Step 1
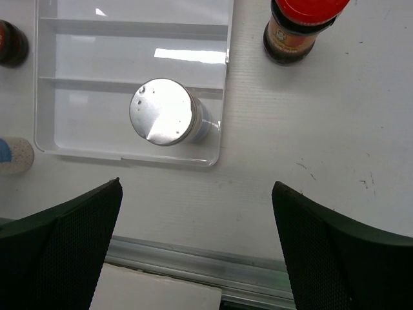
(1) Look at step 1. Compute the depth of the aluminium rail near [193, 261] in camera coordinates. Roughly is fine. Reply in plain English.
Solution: The image puts the aluminium rail near [193, 261] at a depth of 389mm.
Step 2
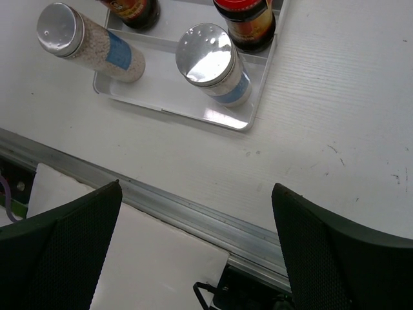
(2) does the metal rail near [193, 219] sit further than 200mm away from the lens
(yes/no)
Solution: yes
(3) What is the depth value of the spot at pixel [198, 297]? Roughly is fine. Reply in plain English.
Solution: The spot at pixel [198, 297] sits 383mm from the camera.
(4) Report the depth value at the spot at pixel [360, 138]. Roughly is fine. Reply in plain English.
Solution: The distance between the lens and the spot at pixel [360, 138] is 340mm.
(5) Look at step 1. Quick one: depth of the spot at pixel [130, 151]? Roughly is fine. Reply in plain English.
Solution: The spot at pixel [130, 151] is at a depth of 382mm.
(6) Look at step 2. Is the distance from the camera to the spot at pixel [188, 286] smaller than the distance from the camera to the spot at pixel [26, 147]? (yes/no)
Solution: yes
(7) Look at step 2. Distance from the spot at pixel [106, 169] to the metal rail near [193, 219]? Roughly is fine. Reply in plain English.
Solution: The direct distance between the metal rail near [193, 219] and the spot at pixel [106, 169] works out to 189mm.
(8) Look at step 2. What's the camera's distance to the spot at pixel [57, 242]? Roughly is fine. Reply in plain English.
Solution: Along the camera's viewing axis, the spot at pixel [57, 242] is 86mm out.
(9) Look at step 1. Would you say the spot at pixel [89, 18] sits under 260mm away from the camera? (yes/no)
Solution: no
